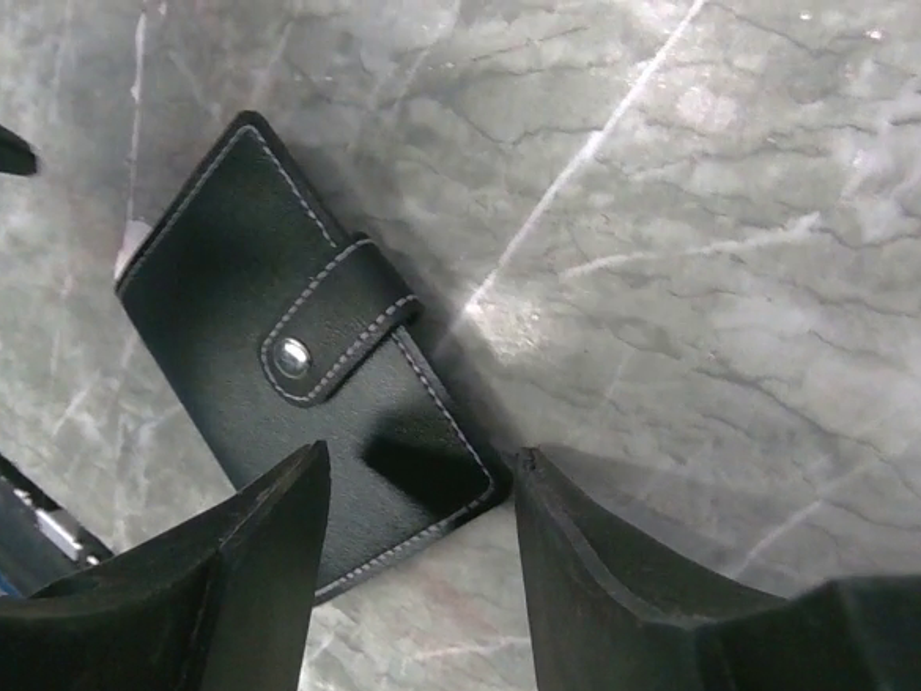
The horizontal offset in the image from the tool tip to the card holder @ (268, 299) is 3.6 centimetres to the left.
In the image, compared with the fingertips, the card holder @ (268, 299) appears higher.
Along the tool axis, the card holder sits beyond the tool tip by 3.5 centimetres.
